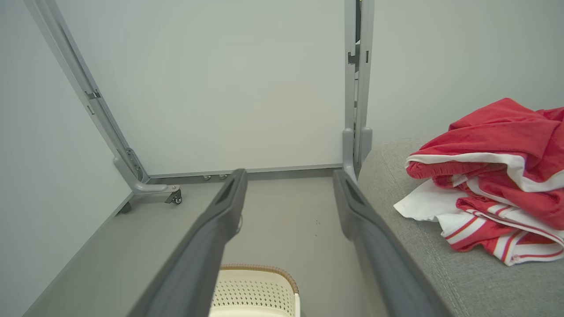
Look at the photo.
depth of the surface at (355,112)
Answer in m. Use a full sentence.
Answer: The surface at (355,112) has a depth from the camera of 0.790 m.
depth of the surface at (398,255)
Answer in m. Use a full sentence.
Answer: The surface at (398,255) has a depth from the camera of 0.064 m.
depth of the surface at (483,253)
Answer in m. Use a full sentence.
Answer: The surface at (483,253) has a depth from the camera of 0.238 m.
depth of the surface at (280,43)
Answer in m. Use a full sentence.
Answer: The surface at (280,43) has a depth from the camera of 0.695 m.
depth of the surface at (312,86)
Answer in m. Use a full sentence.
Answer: The surface at (312,86) has a depth from the camera of 0.756 m.
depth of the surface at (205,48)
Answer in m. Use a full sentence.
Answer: The surface at (205,48) has a depth from the camera of 0.723 m.
